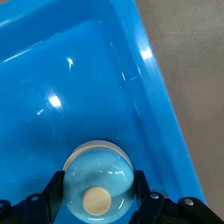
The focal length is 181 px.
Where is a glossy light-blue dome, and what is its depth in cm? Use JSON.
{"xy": [97, 179], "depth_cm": 12.7}
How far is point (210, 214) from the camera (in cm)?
9.3
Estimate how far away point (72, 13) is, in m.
0.141
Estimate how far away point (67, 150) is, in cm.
17.3
